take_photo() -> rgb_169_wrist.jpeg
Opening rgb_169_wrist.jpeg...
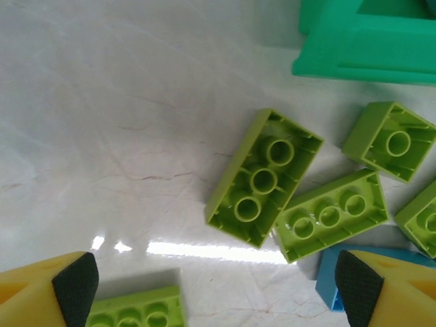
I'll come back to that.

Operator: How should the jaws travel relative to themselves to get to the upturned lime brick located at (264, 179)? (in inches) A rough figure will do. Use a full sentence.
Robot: In the tool frame, the upturned lime brick located at (264, 179) is offset from the fingertips by 1 inch right, 0 inches up and 2 inches forward.
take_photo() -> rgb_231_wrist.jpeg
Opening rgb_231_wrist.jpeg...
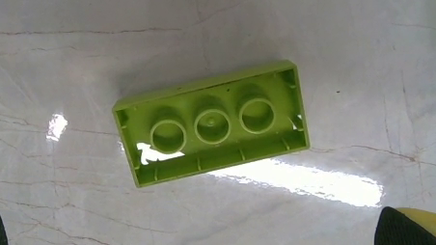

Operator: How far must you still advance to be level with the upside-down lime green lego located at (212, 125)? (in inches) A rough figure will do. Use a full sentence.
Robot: Only counting the approach direction, the upside-down lime green lego located at (212, 125) is forward of the fingertip plane by 2 inches.
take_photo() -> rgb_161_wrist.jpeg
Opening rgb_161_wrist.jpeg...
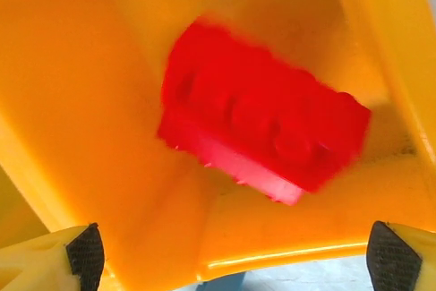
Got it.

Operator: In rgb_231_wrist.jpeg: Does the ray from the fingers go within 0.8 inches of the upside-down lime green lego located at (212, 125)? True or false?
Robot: true
